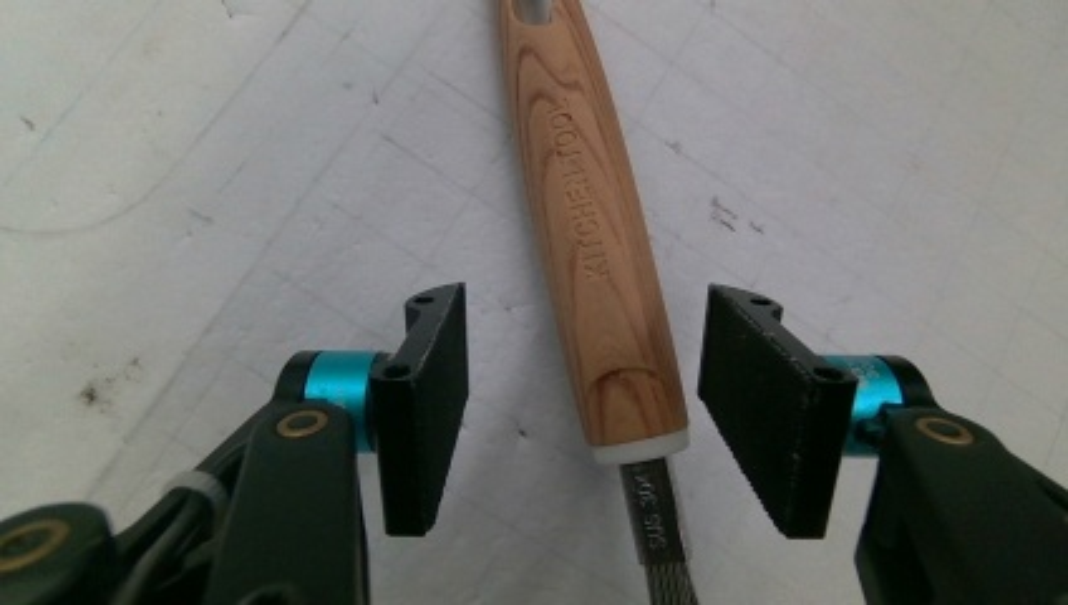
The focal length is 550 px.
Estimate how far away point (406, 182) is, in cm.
12.2
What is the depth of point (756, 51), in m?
0.140
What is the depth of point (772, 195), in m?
0.137
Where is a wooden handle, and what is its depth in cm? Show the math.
Location: (598, 265)
Endpoints: (537, 229), (637, 205)
Size in pixels = √((637 - 537)² + (229 - 205)²) = 103 px
Real size ≈ 2.1 cm
Distance = focal length × real size / size in pixels = 550 × 2.1 / 103 = 11.2 cm
